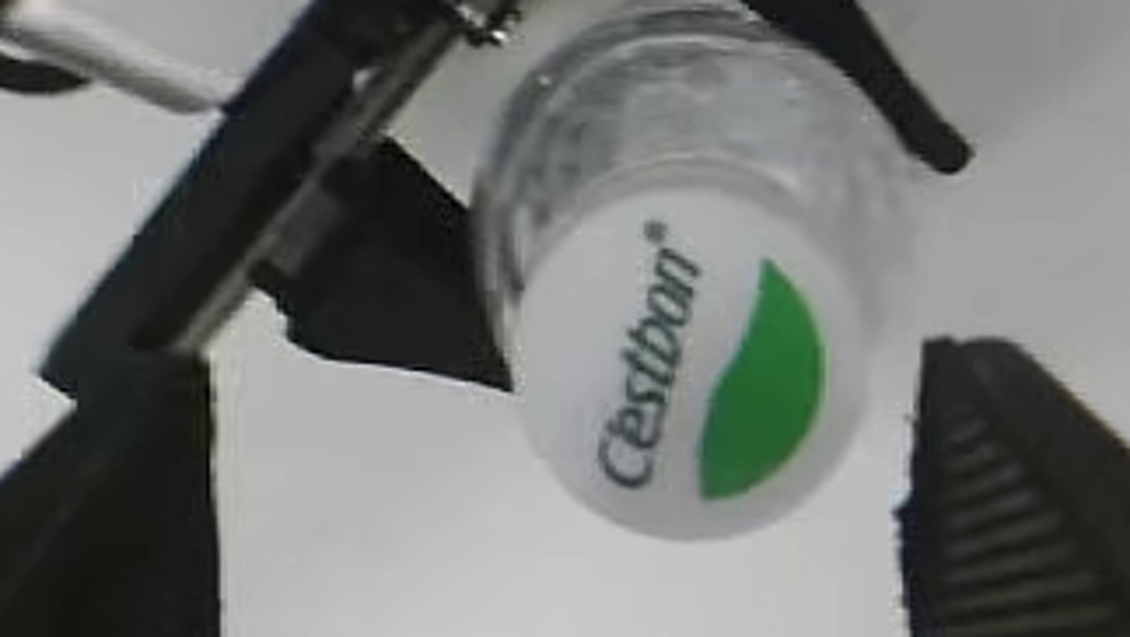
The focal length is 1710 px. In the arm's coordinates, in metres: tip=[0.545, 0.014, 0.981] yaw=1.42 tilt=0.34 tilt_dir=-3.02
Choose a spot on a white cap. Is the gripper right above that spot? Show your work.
White cap: pixel (687, 334)
Spot straight below the gripper: (596, 380)
Offset right in the picture ≈ 0.008 m
Offset up in the picture ≈ 0.003 m
Picture right, in the arm's axes = (cos(yaw), sin(yaw)) = (cos(1.42), sin(1.42)) = (0.150, 0.989)
Picture up, in the arm's axes = (-sin(yaw), cos(yaw)) = (-0.989, 0.150)
Move = offset right × picture right + offset up × picture up = 0.008 × (0.150, 0.989) + 0.003 × (-0.989, 0.150) = (-0.002, 0.008) m
New position = tip + move = (0.545, 0.014) + (-0.002, 0.008) = (0.543, 0.022) m
Length of the move = √((-0.002)² + 0.008²) = 0.008 m
Lined up (within 0.02 m)? 0.008 < 0.02, so yes
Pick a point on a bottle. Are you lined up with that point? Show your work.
Bottle: pixel (694, 187)
Spot straight below the gripper: (596, 380)
Offset right in the picture ≈ 0.009 m
Offset up in the picture ≈ 0.015 m
Picture right, in the arm's axes = (cos(yaw), sin(yaw)) = (cos(1.42), sin(1.42)) = (0.150, 0.989)
Picture up, in the arm's axes = (-sin(yaw), cos(yaw)) = (-0.989, 0.150)
Move = offset right × picture right + offset up × picture up = 0.009 × (0.150, 0.989) + 0.015 × (-0.989, 0.150) = (-0.013, 0.011) m
New position = tip + move = (0.545, 0.014) + (-0.013, 0.011) = (0.532, 0.025) m
Length of the move = √((-0.013)² + 0.011²) = 0.017 m
Lined up (within 0.02 m)? 0.017 < 0.02, so yes
